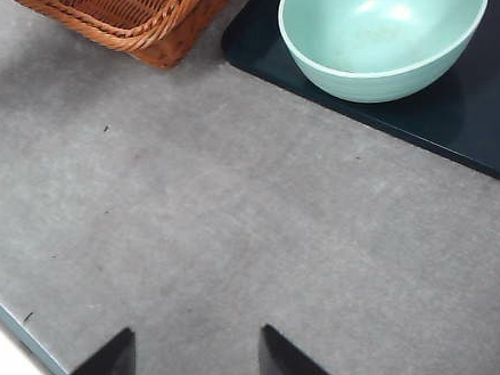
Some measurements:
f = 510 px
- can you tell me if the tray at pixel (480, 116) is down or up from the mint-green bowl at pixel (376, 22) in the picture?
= down
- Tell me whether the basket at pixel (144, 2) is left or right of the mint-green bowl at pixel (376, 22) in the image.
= left
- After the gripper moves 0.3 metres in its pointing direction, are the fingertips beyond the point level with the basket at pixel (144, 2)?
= No.
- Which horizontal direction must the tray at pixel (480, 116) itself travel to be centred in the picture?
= left
